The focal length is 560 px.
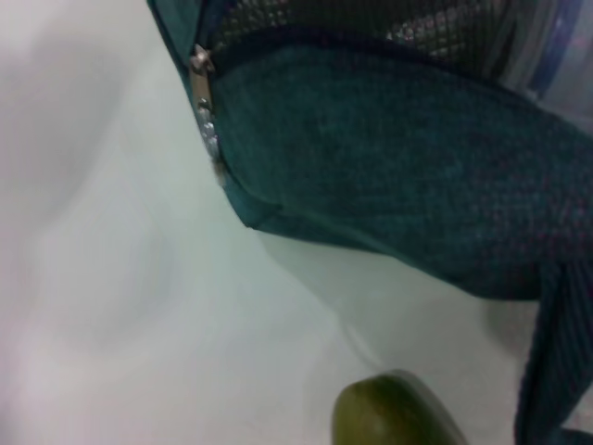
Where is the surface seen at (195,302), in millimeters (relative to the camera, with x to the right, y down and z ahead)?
(-49, 35, 256)

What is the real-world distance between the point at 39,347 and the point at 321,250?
137 mm

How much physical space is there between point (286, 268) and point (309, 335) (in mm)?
32

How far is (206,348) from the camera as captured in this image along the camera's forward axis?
248 millimetres

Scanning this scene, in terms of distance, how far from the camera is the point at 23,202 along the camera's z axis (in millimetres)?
288

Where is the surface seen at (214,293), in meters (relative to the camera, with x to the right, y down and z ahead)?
(-0.040, 0.031, 0.256)

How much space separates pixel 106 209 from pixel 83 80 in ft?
0.28

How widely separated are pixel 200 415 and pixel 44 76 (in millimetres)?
211

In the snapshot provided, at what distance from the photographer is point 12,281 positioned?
0.27 m

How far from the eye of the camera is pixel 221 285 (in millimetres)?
257

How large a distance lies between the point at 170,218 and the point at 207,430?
100mm

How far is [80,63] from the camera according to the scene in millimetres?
322

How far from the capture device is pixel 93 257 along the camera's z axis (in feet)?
0.89

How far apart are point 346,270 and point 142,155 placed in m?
0.12

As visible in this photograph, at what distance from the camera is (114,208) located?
28.0cm

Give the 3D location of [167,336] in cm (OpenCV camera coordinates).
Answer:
(-6.1, 5.0, 25.2)

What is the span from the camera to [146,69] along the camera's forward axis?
0.32 meters

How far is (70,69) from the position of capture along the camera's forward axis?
32.1 centimetres
